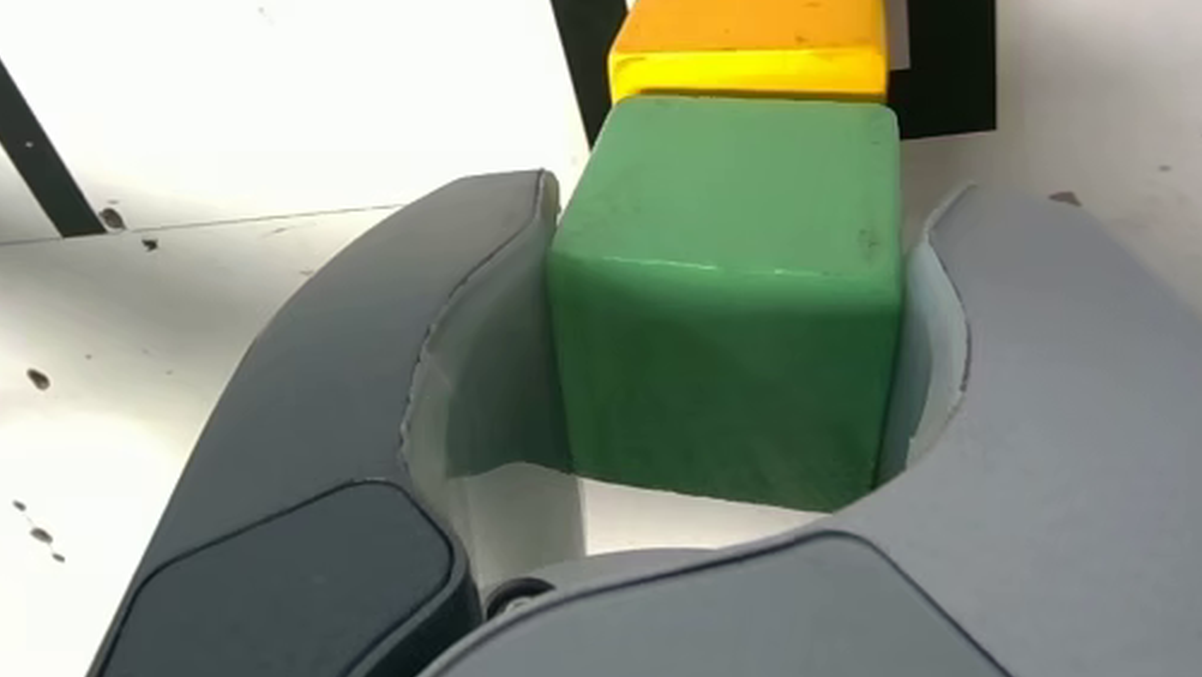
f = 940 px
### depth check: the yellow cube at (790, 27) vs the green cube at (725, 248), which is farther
the yellow cube

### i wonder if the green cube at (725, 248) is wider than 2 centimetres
yes

